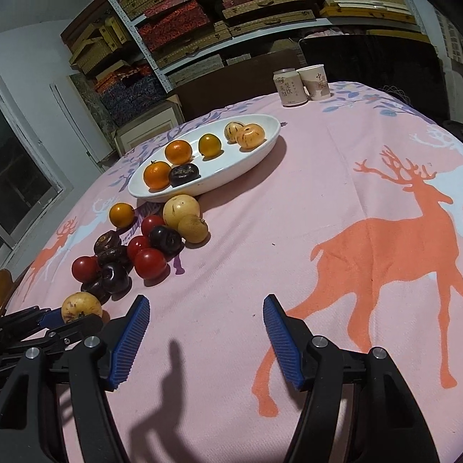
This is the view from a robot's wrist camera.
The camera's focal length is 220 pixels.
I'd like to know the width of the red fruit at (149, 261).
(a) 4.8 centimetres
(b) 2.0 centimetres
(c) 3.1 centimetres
(c) 3.1 centimetres

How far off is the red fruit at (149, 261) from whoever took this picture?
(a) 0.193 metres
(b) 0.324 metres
(a) 0.193 metres

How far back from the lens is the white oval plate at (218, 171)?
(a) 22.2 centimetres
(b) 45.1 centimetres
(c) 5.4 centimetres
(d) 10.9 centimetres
(a) 22.2 centimetres

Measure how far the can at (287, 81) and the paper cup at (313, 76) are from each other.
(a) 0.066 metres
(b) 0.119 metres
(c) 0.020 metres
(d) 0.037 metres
(a) 0.066 metres

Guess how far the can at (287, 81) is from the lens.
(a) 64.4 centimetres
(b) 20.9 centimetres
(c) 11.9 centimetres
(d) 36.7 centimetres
(d) 36.7 centimetres

